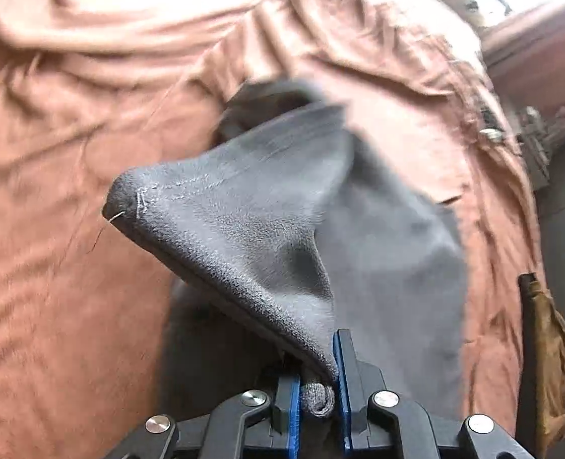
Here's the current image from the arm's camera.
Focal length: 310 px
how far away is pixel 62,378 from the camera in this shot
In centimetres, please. 12.3 cm
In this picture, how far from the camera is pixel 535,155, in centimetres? 112.0 cm
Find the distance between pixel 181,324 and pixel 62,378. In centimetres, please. 8.0 cm
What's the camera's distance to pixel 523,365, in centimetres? 36.7 cm
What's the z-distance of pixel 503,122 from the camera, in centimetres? 61.7 cm
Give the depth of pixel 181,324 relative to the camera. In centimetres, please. 16.6 cm
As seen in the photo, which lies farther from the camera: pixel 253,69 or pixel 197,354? pixel 253,69
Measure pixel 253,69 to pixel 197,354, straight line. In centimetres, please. 25.4 cm
